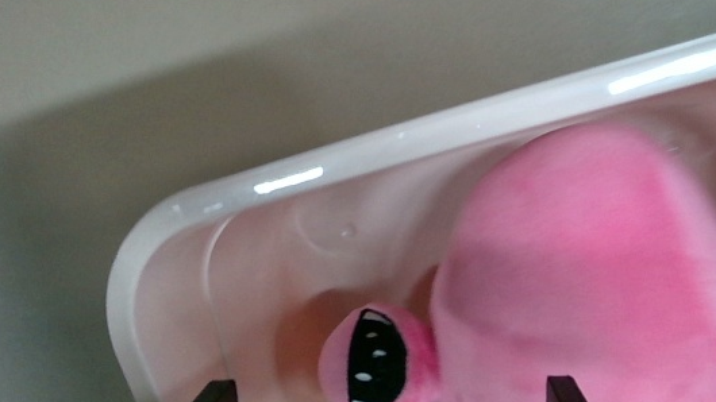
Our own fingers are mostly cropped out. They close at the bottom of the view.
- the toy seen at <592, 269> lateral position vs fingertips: right 3 in
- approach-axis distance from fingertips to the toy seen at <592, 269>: 2 in
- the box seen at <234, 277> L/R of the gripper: left
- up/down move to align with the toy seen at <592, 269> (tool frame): up 1 in
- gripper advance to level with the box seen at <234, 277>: 5 in
